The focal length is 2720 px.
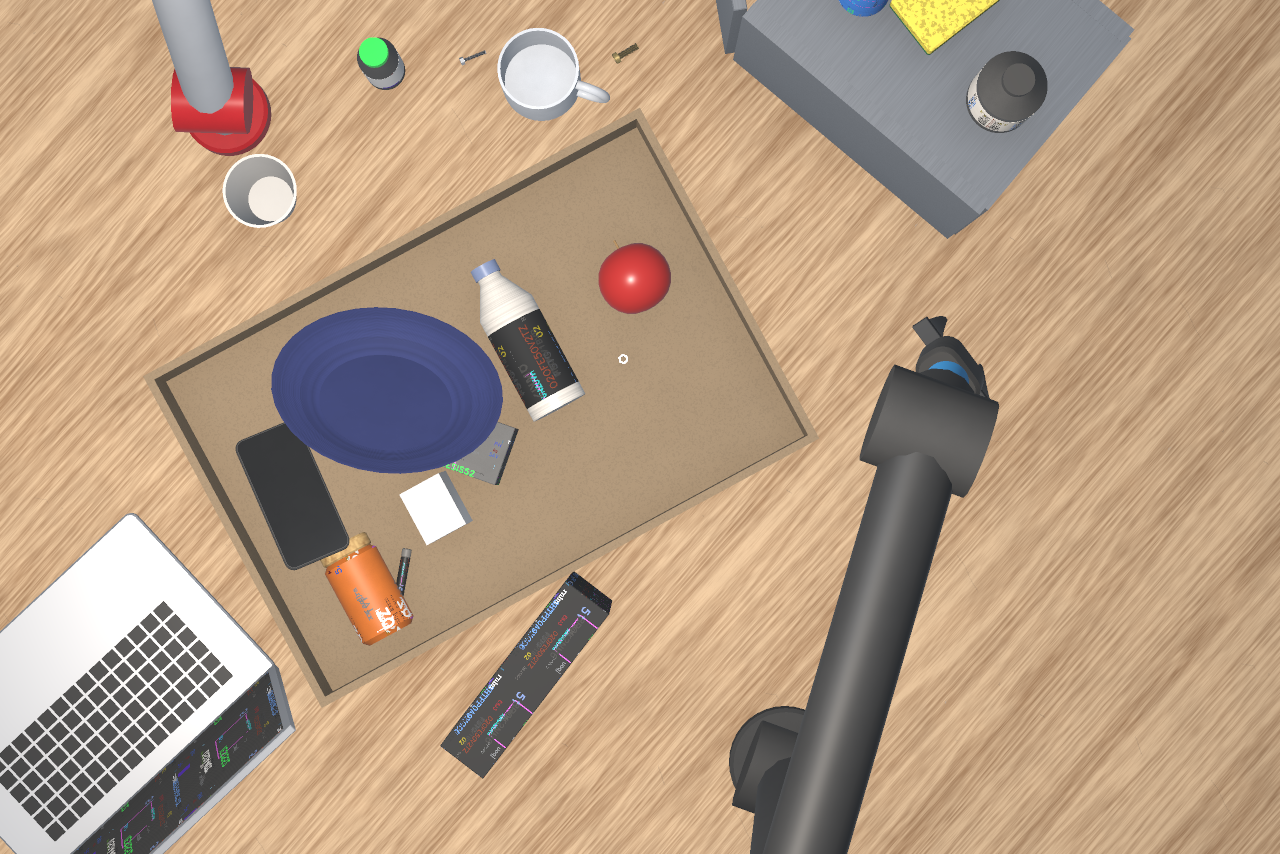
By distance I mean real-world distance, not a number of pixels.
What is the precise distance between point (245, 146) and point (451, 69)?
23.9 centimetres

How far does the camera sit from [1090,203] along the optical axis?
2.963 m

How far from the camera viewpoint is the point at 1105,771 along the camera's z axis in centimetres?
295.3

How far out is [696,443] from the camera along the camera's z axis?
2.956 metres

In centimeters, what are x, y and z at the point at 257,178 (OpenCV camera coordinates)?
(-41.5, -27.0, 295.3)

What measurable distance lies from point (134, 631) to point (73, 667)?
0.252 feet

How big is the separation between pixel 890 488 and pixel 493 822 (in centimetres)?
75.0

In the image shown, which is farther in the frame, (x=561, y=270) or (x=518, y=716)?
(x=561, y=270)

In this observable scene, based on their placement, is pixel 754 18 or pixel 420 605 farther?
pixel 420 605

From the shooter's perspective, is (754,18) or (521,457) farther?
(521,457)

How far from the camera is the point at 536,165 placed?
288.9 cm

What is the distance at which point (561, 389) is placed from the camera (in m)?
2.896

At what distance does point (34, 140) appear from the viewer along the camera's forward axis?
116.75 inches

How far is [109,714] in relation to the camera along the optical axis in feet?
9.655

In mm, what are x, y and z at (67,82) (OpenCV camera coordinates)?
(-625, -376, 2966)

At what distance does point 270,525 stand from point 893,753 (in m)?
0.716

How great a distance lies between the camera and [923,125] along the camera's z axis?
2.681m
